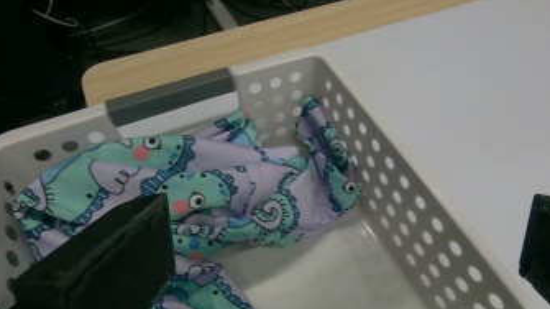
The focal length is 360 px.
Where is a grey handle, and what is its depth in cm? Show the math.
Pixel: (171, 97)
Edge pixels: (109, 114), (232, 77)
Apparent size = sqrt((232 - 109)^2 + (114 - 77)^2) = 128 px
Real size: about 7.6 cm
Distance = focal length * real size / apparent size = 360 * 7.6 / 128 = 21.4 cm
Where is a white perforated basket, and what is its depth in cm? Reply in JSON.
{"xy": [426, 214], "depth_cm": 19.4}
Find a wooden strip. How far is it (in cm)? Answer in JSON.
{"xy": [296, 35], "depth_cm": 42.9}
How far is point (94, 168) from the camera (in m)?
0.189
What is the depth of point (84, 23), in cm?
147.8
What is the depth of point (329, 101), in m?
0.252
